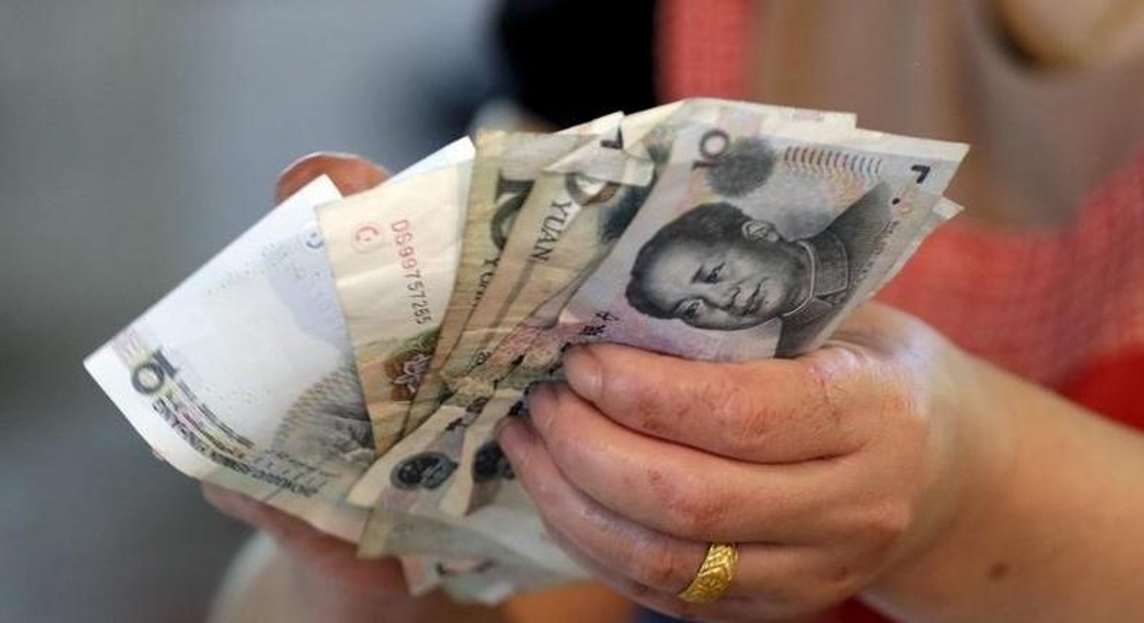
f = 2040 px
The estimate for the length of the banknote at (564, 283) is 13 cm.
